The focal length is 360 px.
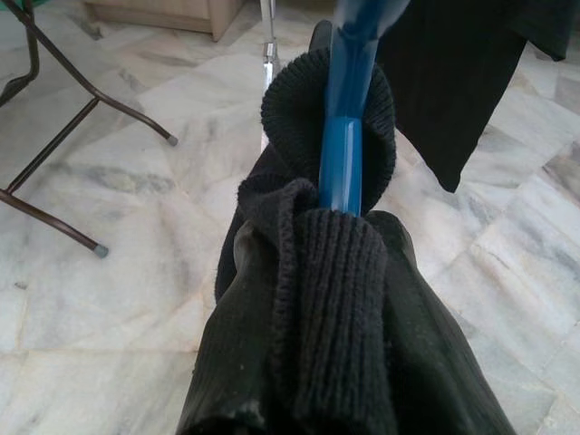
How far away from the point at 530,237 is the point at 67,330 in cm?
111.6

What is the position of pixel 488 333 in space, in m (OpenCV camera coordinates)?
(0.432, 0.244, 0.779)

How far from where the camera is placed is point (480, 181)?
3.370 ft

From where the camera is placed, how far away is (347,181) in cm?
7.6

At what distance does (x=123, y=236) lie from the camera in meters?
0.89

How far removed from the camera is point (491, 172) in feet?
3.45

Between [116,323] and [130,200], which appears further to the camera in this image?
[130,200]

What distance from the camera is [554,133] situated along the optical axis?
116.9 centimetres

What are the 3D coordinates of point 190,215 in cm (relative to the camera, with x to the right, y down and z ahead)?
(-25.0, -1.2, 92.4)

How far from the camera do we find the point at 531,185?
1.03 m

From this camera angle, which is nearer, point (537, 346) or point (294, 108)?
point (294, 108)

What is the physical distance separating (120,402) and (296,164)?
0.76m

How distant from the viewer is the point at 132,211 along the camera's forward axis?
0.93 metres

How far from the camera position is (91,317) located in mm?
776

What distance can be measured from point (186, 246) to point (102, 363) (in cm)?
29.7

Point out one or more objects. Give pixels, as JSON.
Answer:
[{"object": "blue hanger", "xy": [349, 136]}]

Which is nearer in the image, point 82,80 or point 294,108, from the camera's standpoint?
point 294,108

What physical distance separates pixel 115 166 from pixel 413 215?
0.83 meters
